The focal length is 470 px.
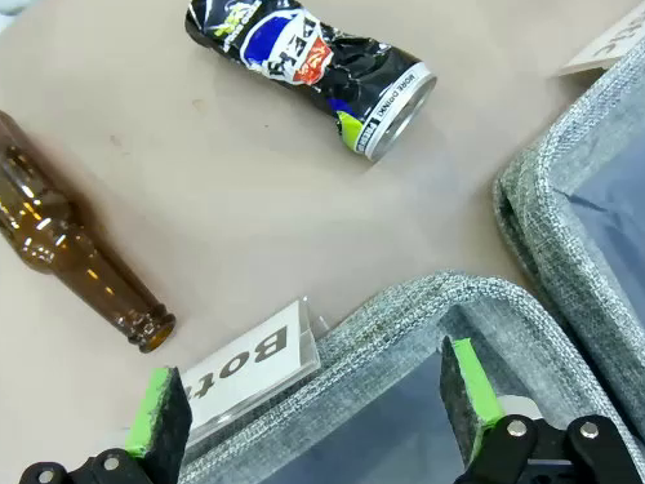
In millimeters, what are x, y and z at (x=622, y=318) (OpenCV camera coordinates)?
(113, 28, 150)

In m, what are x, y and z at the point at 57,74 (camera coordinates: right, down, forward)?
(-0.186, -0.119, 0.279)

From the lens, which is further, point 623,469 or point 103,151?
point 103,151

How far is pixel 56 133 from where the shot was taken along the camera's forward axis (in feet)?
0.901

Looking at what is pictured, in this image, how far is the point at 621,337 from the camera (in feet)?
0.498

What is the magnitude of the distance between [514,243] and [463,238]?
28 mm

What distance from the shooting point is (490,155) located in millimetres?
248

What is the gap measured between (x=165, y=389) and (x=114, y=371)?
16.0 cm

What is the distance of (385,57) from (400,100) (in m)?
0.023

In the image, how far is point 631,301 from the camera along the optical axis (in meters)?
0.228

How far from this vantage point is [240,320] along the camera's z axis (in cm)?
25.3

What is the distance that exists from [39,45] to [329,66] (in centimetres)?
23.4

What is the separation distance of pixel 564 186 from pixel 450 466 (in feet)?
0.537

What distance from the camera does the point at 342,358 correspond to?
0.561ft

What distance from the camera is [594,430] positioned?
0.304ft

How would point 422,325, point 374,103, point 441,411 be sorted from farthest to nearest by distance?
1. point 441,411
2. point 374,103
3. point 422,325

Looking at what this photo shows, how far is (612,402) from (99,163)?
310 mm

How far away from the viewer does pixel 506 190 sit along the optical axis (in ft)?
0.756

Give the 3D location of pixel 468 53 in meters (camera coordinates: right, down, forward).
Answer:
(0.088, -0.111, 0.254)

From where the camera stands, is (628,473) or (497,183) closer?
(628,473)

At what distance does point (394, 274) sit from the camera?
0.248 m

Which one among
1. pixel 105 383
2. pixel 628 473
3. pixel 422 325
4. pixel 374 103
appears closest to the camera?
pixel 628 473

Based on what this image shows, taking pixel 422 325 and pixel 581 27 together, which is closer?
pixel 422 325
